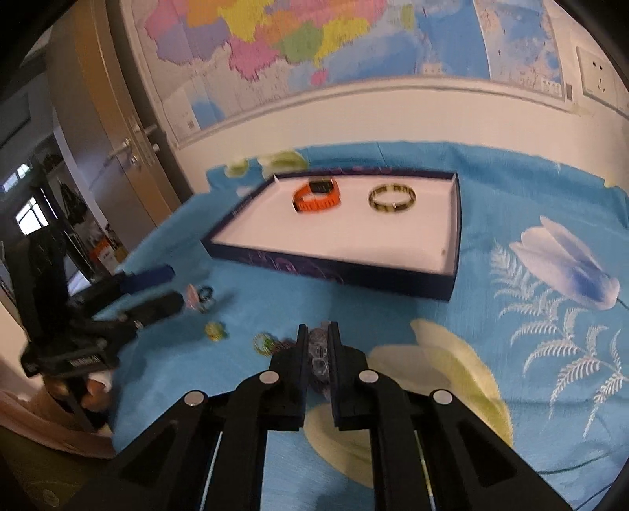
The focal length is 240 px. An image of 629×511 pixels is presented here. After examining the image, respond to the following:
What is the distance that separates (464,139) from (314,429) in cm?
41.5

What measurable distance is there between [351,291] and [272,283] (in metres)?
0.083

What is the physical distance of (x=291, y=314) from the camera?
0.208 m

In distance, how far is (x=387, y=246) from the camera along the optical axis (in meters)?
0.234

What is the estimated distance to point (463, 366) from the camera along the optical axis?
131mm

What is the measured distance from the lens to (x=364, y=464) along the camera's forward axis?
0.353 feet

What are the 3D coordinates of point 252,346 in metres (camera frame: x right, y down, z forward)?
(-0.054, 0.063, 0.194)

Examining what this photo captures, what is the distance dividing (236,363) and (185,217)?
39.9cm

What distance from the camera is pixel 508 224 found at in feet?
0.676

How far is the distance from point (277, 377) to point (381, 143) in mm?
390

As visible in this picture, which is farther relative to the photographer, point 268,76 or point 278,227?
point 268,76

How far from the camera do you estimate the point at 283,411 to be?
2.53 inches

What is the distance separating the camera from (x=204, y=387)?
0.568ft

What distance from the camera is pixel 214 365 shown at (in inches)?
7.38

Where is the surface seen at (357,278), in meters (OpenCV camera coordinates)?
(0.035, 0.006, 0.201)

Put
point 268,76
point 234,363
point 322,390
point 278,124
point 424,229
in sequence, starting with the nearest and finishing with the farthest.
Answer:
point 322,390
point 234,363
point 424,229
point 268,76
point 278,124

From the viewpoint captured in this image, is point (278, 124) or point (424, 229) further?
point (278, 124)
